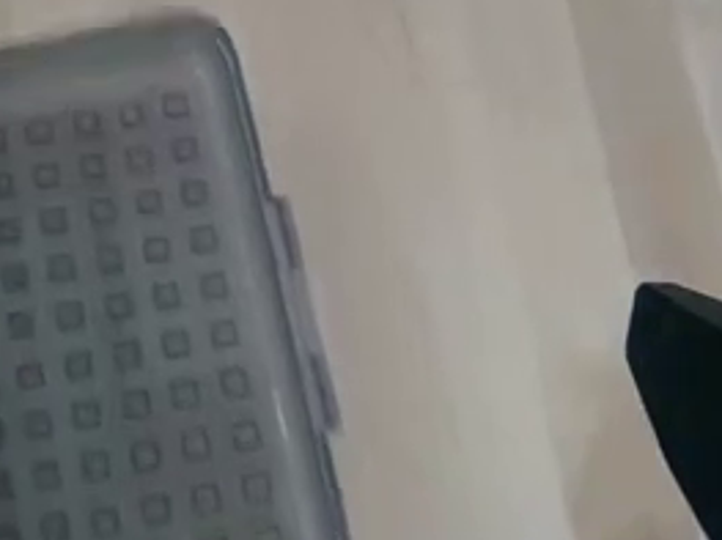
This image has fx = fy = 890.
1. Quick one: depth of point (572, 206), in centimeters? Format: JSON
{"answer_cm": 37.6}
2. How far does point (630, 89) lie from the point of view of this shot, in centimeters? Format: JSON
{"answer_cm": 39.5}
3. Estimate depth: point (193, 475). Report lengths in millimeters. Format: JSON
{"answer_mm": 298}
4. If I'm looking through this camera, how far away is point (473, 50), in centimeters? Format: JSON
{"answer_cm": 37.7}
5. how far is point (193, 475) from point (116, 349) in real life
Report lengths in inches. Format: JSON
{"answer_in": 2.0}
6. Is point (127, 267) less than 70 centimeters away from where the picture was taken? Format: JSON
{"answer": true}
